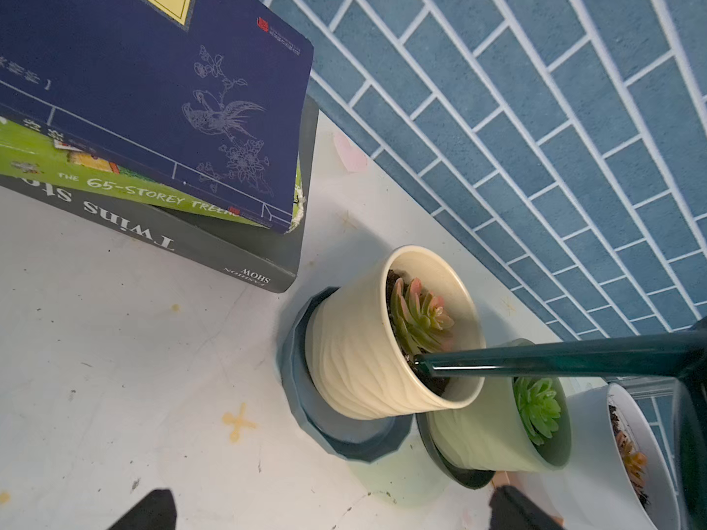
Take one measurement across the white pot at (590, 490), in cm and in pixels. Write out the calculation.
Physical size ≈ 12.4 cm
Edge pixels: (606, 529), (631, 398)
Size in the image = √((631 − 606)² + (529 − 398)²) = 133 px
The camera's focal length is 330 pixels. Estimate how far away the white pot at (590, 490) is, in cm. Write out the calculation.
Depth = focal length × physical size / size in the image = 330 × 12.4 / 133 = 30.8 cm
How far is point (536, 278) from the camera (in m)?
0.537
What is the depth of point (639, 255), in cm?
46.0
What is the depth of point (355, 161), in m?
0.388
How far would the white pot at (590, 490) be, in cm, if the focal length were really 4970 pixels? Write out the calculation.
Depth = focal length × physical size / size in the image = 4970 × 12.4 / 133 = 463.4 cm
